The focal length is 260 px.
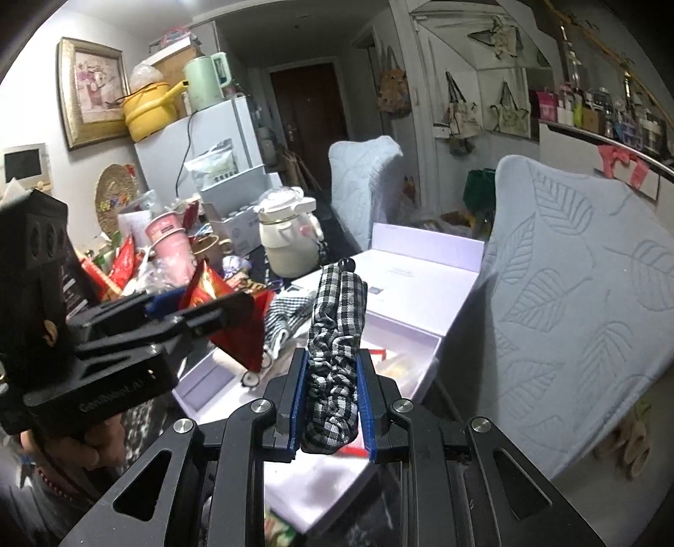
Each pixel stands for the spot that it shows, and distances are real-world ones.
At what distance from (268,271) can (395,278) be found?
277mm

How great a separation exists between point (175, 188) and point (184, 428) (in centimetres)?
109.0

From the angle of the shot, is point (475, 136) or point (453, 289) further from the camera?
point (475, 136)

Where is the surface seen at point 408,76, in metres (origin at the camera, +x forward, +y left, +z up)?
(1.299, -0.527, 1.460)

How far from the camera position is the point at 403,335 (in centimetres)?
27.6

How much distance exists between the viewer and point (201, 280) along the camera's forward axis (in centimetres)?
15.6

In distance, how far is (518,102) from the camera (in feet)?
4.341

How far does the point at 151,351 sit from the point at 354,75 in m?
3.609

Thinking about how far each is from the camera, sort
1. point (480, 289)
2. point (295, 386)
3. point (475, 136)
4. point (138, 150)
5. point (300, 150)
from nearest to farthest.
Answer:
1. point (295, 386)
2. point (480, 289)
3. point (138, 150)
4. point (475, 136)
5. point (300, 150)

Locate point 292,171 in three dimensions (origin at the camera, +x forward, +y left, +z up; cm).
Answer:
(96.5, 16.1, 46.8)

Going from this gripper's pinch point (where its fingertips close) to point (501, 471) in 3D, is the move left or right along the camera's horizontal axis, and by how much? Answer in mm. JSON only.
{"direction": "right", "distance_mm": 46}

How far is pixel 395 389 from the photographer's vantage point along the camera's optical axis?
0.292ft

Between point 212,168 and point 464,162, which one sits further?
point 464,162

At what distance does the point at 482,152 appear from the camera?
5.306ft

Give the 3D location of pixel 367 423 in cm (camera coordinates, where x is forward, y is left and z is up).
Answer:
(7.4, -1.1, -4.3)

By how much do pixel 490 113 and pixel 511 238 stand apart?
194.6 centimetres

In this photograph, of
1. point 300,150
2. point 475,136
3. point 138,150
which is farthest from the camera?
point 300,150

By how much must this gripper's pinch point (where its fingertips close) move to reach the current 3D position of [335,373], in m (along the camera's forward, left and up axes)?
(-0.024, 0.000, 0.000)

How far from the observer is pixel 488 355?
400 mm

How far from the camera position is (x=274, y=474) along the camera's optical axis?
0.203 meters

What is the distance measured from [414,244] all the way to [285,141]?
3.524 meters

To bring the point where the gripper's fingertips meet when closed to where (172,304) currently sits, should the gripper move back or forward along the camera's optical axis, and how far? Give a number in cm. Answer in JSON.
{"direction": "forward", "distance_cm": 2.3}

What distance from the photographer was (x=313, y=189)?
3.740ft

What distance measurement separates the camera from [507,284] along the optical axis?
0.375 m

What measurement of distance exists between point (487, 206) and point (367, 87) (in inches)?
81.14

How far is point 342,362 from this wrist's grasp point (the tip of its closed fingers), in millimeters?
22
